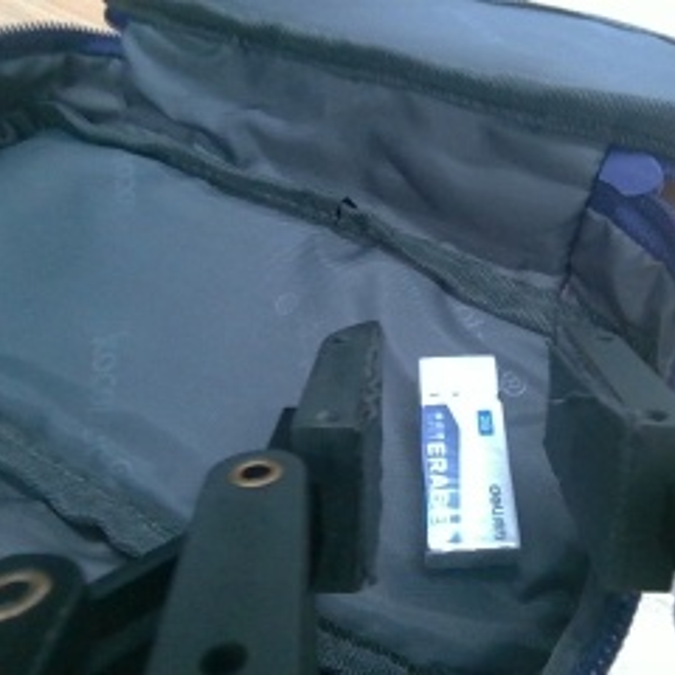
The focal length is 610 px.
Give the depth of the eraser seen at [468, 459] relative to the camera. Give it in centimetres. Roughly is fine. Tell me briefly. Maybe 12 cm.
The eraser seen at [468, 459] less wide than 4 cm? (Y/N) Y
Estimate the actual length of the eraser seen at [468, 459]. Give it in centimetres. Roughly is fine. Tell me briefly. around 4 cm
